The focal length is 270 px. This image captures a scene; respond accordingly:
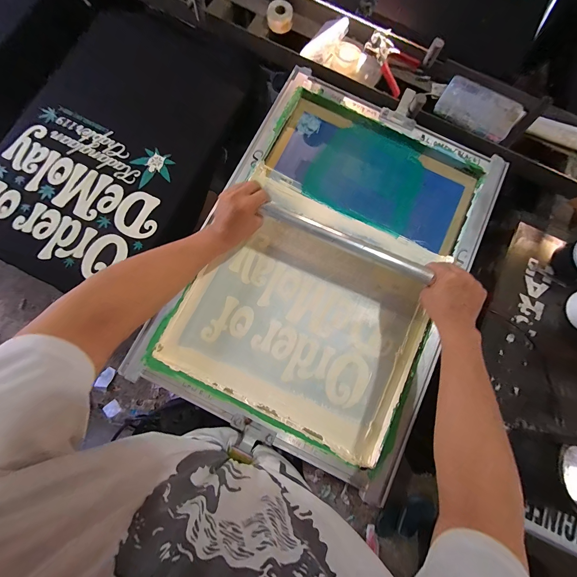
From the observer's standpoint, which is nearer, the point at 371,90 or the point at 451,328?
the point at 451,328

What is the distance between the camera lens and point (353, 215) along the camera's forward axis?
60.1cm

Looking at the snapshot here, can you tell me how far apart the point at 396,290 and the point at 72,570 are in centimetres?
55.8

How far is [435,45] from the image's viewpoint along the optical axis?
633 mm

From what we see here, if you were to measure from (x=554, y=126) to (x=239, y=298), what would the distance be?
0.841 m

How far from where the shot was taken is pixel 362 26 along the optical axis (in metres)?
0.646

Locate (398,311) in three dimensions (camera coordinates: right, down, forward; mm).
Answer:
(226, 48, 562)

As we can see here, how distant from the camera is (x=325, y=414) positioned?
1.736 feet

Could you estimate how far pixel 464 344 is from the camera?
40.9 centimetres

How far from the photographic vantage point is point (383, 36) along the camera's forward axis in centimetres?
64.3

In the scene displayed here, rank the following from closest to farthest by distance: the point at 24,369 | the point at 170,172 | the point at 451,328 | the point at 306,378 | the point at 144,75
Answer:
the point at 24,369, the point at 451,328, the point at 306,378, the point at 170,172, the point at 144,75

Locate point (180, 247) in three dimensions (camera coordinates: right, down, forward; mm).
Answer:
(-162, -61, 410)

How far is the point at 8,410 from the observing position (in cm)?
20.8

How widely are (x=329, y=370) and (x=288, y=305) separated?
15.1cm

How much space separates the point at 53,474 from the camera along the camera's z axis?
214 mm

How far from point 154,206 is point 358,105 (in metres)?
0.514

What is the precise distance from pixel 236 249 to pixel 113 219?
273 mm

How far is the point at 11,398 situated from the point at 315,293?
0.452 m

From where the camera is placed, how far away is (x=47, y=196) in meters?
0.583

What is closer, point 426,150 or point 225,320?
point 225,320

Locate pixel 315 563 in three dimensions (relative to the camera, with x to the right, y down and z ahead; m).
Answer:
(0.027, 0.267, 0.271)

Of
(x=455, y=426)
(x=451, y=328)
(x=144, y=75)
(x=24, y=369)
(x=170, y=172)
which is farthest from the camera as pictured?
(x=144, y=75)

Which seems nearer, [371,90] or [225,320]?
[225,320]
